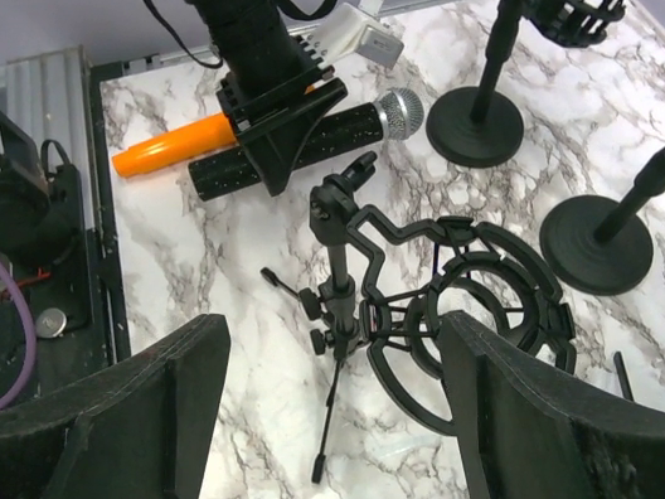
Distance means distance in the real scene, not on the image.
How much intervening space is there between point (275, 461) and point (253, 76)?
0.316 m

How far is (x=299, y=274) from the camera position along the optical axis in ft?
1.629

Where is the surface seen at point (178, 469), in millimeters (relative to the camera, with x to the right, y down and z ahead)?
(-33, 47, 105)

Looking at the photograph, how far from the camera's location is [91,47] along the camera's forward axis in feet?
2.178

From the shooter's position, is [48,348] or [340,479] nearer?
[340,479]

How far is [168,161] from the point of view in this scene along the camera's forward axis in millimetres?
553

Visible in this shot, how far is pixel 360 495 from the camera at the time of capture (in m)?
0.402

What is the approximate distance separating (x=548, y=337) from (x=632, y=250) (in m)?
0.324

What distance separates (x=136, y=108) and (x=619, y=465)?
64.7cm

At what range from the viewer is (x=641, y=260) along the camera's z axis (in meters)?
0.468

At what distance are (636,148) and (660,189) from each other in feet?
0.647

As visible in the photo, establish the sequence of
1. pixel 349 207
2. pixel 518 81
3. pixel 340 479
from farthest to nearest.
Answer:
pixel 518 81
pixel 340 479
pixel 349 207

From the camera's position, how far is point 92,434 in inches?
2.84

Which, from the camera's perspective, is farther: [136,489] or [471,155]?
[471,155]

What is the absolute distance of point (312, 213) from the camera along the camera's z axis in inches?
9.12

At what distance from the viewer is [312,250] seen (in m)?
0.508

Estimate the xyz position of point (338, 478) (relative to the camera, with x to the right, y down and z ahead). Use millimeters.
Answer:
(5, 192, 409)

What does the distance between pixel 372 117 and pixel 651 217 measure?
317mm

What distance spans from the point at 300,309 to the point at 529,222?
25.4cm

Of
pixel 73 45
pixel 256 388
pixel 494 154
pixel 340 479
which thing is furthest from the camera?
pixel 73 45

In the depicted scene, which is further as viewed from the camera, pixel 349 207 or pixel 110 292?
pixel 110 292

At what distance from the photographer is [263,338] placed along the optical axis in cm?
46.8

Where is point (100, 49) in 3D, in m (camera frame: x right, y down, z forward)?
(-0.308, -0.265, 0.670)
